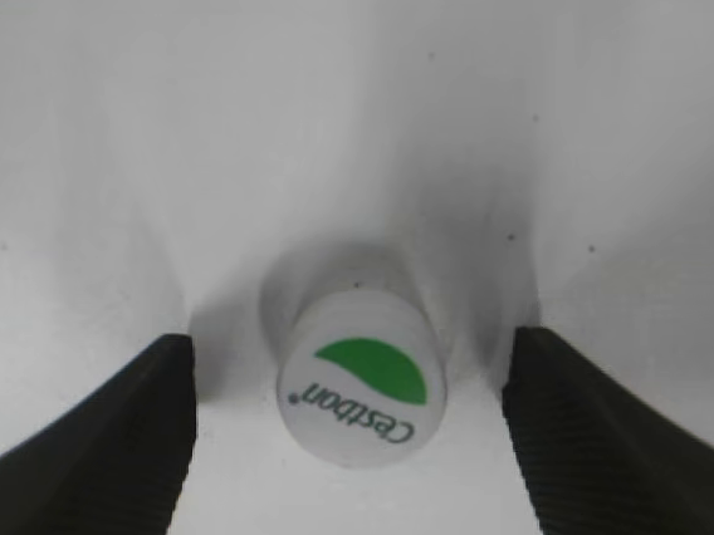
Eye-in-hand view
The cap located at <357, 377>: does the gripper go up or down in its camera picture to point straight at it?
Answer: up
What's the range from the camera to the cap located at <357, 377>, in millimetres?
Answer: 95
